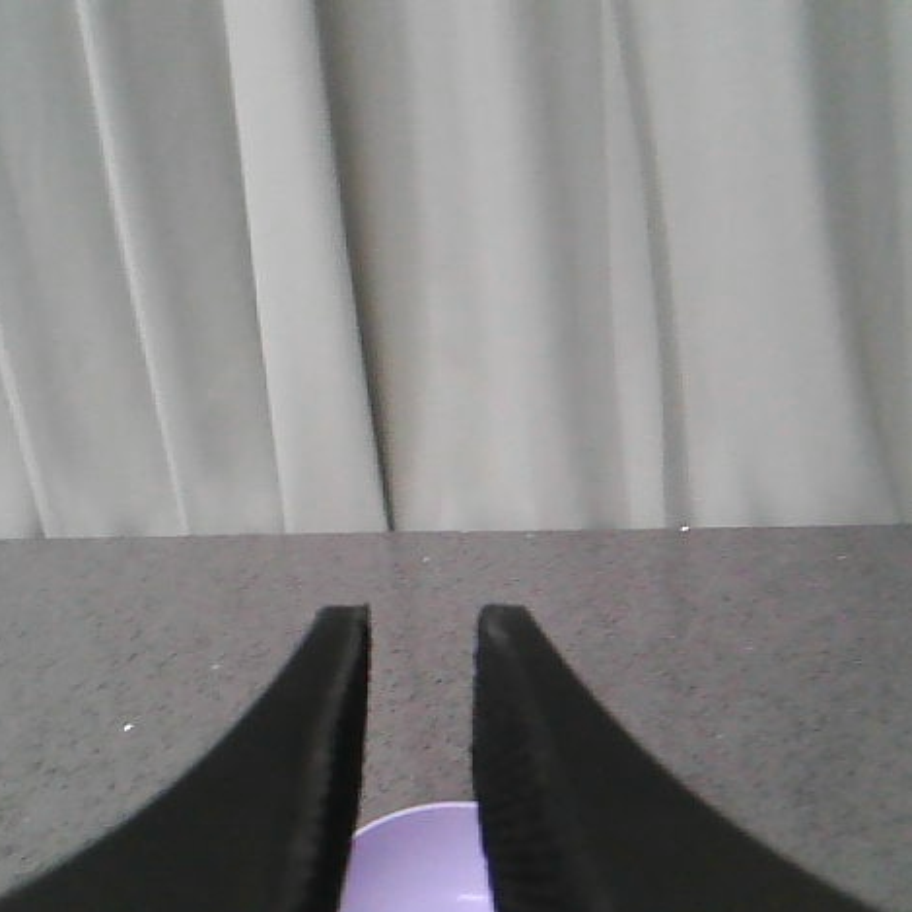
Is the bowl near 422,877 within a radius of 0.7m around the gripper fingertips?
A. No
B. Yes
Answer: B.
